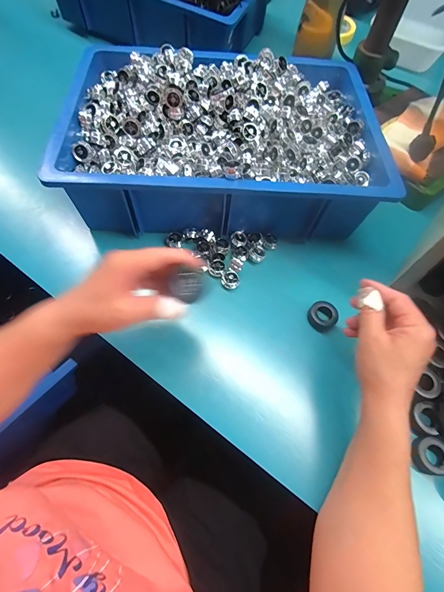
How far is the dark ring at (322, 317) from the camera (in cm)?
39.3
